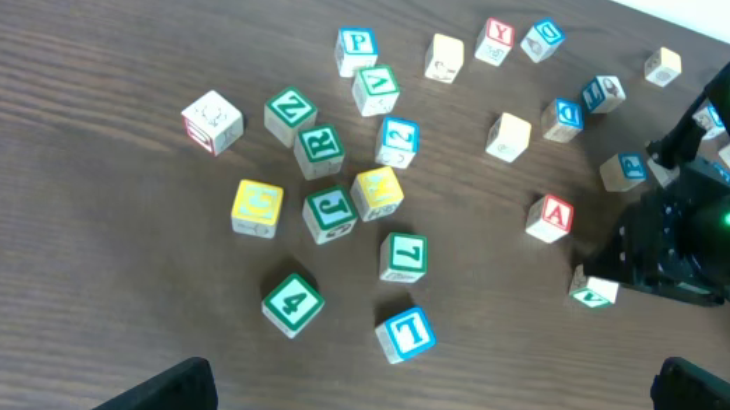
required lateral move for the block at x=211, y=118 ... Left.
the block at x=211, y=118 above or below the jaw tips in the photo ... Above.
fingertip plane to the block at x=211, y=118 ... 10 in.
